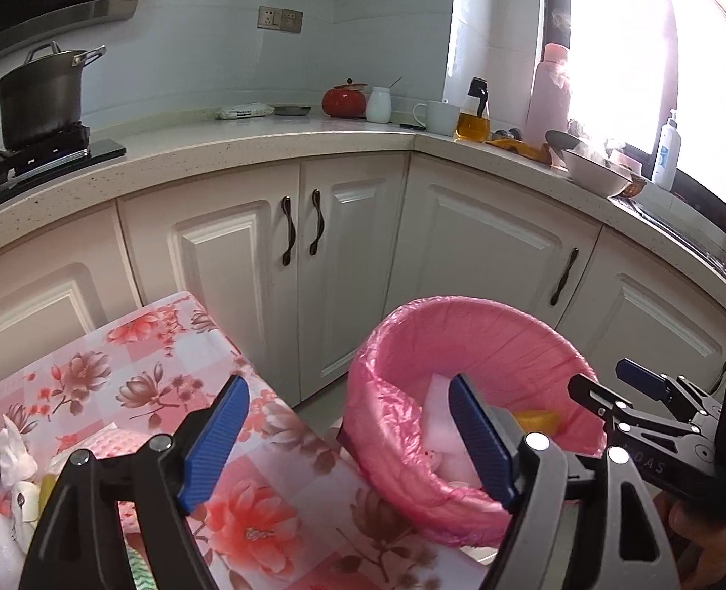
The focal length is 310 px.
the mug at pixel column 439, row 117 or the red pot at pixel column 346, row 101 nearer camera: the mug
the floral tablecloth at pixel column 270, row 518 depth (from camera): 18.6 cm
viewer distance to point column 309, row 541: 17.7 cm
